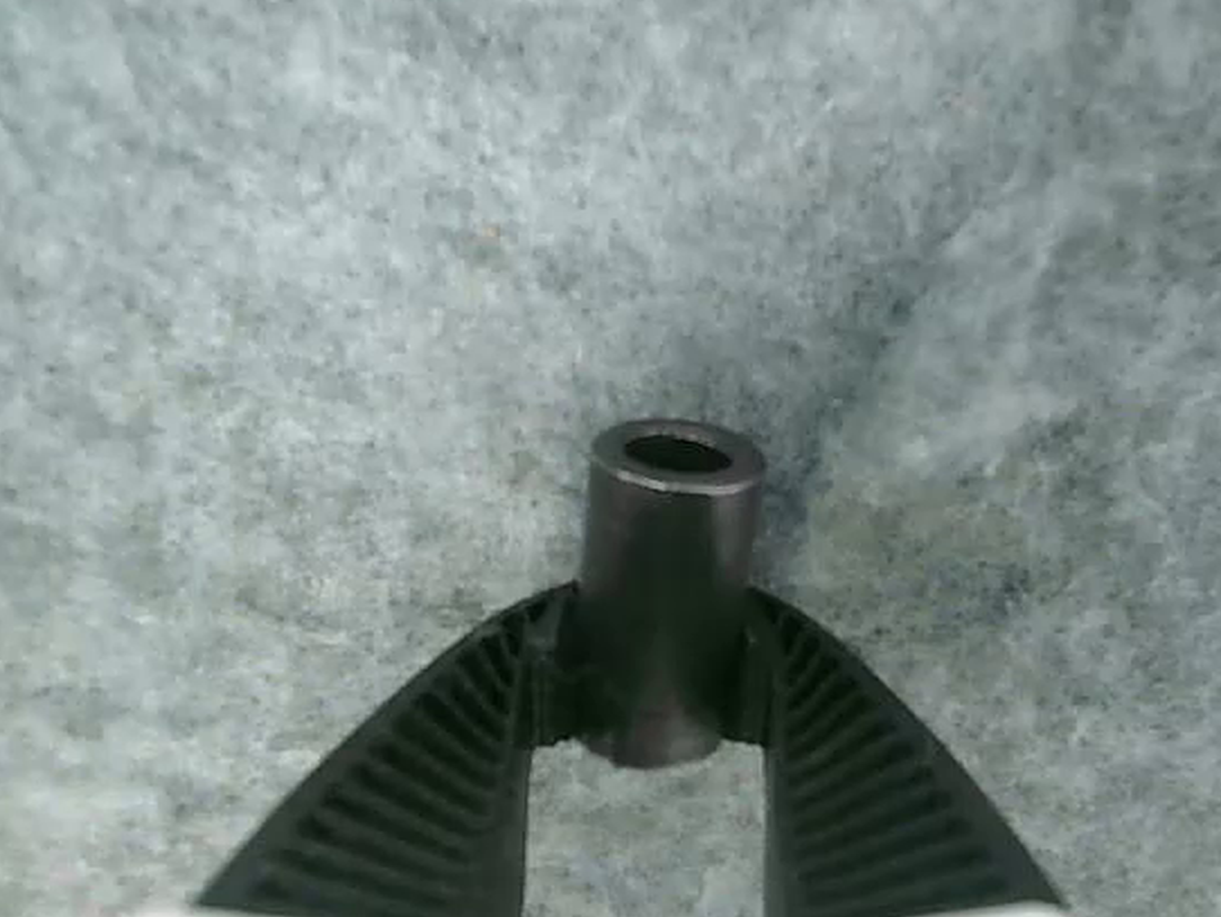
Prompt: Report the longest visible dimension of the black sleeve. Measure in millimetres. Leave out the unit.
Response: 39

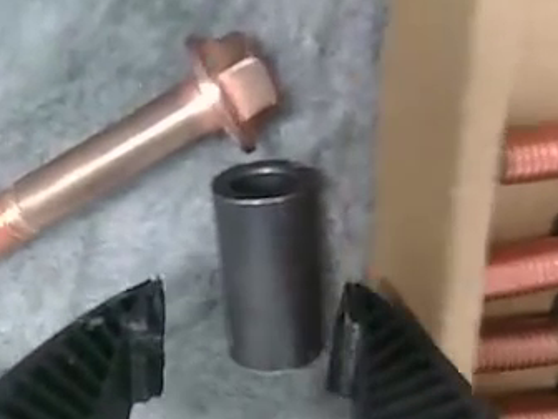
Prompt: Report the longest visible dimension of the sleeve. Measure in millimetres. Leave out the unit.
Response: 36

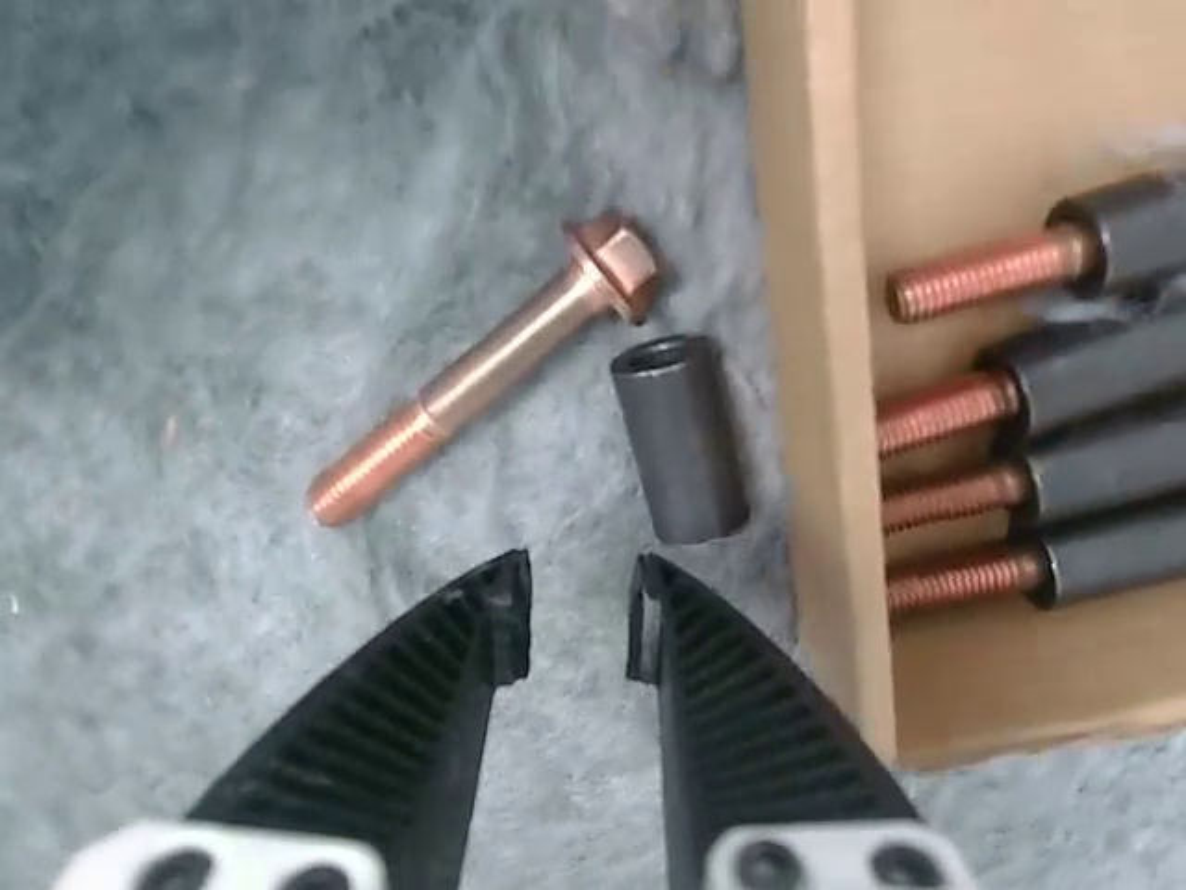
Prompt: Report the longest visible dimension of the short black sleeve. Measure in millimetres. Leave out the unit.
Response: 37

